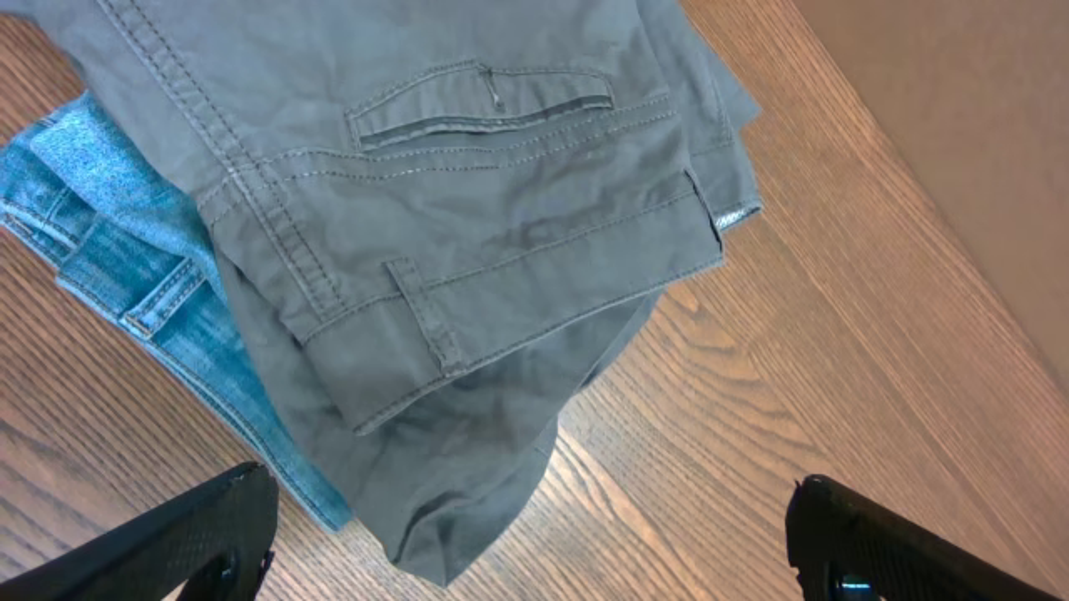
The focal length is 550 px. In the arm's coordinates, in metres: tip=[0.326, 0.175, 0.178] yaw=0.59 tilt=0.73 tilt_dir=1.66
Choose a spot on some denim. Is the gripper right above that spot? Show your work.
Denim: pixel (97, 214)
Where the gripper would land: (413, 443)
Offset right in the image ≈ -0.115 m
Offset up in the image ≈ 0.085 m
Image right, in the arm's axes = (cos(yaw), sin(yaw)) = (cos(0.59), sin(0.59)) = (0.831, 0.556)
Image up, in the arm's axes = (-sin(yaw), cos(yaw)) = (-0.556, 0.831)
Move = offset right · image right + offset up · image up = -0.115 · (0.831, 0.556) + 0.085 · (-0.556, 0.831) = (-0.143, 0.007) m
New position = tip + move = (0.326, 0.175) + (-0.143, 0.007) = (0.183, 0.182) m
Distance to move = √((-0.143)² + 0.007²) = 0.143 m
Lined up (within 0.02 m)? 0.143 ≥ 0.02, so no
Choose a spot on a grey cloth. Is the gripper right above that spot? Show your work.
Grey cloth: pixel (458, 164)
Where the gripper would land: (413, 443)
Offset right in the image ≈ 0.014 m
Offset up in the image ≈ 0.110 m
Image right, in the arm's axes = (cos(yaw), sin(yaw)) = (cos(0.59), sin(0.59)) = (0.831, 0.556)
Image up, in the arm's axes = (-sin(yaw), cos(yaw)) = (-0.556, 0.831)
Move = offset right · image right + offset up · image up = 0.014 · (0.831, 0.556) + 0.110 · (-0.556, 0.831) = (-0.050, 0.099) m
New position = tip + move = (0.326, 0.175) + (-0.050, 0.099) = (0.276, 0.274) m
Distance to move = √((-0.050)² + 0.099²) = 0.111 m
Lined up (within 0.02 m)? 0.111 ≥ 0.02, so no
